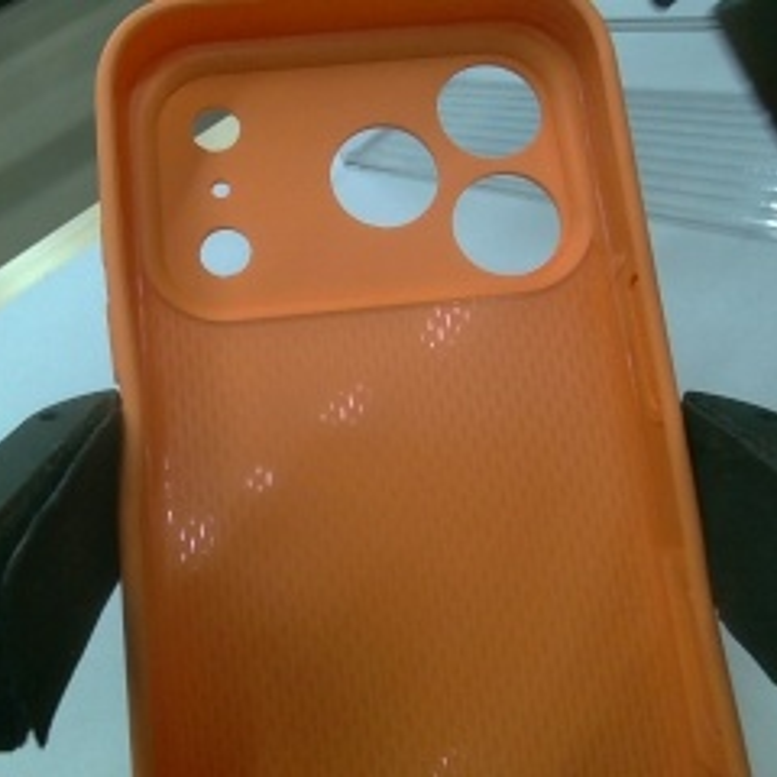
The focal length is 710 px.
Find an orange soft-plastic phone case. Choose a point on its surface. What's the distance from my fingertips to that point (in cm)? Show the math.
Where the fingertips would meet: pixel (391, 435), depth ≈ 11.4 cm
Orange soft-plastic phone case: pixel (419, 600), depth ≈ 8.7 cm
Forward = object depth - fingertip depth = 8.7 - 11.4 = -2.7 cm
Right of the fingertips ≈ 0.1 cm
Down from the fingertips ≈ 1.9 cm
Distance = √(forward² + right² + down²) = √((-2.7)² + 0.1² + 1.9²) = 3.3 cm
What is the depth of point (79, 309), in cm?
35.0
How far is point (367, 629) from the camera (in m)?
0.087
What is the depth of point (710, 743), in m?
0.082
